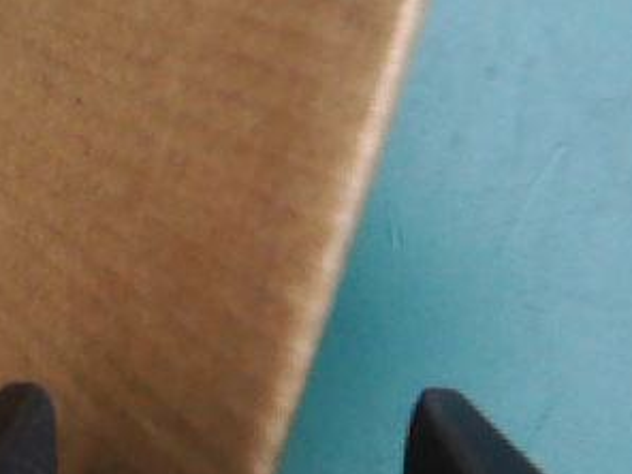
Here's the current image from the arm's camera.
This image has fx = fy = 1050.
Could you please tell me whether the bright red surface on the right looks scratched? The surface is blue, with faint scratches.
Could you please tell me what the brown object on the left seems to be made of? It seems to be made of cardboard.
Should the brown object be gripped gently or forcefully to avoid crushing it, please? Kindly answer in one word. Gently
From this vantage point, how far off is the spot at (199, 127)? Measure in mm. 122 mm.
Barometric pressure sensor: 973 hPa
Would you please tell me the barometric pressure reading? 973 hPa
